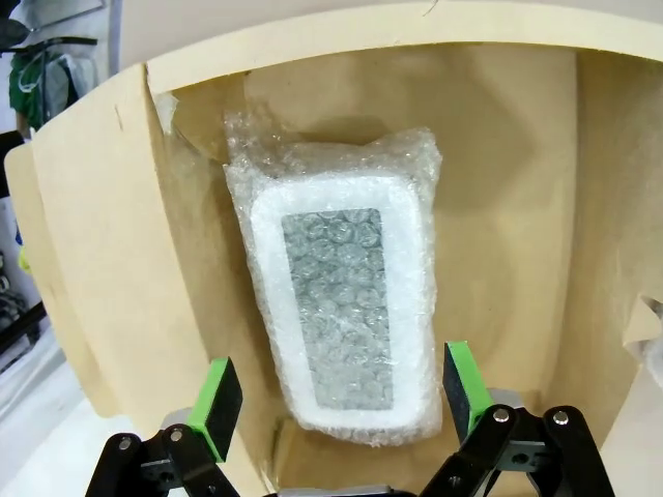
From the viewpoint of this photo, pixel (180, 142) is 13.0 cm away.
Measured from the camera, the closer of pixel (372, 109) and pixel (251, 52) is pixel (251, 52).
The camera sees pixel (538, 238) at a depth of 18.8 cm.
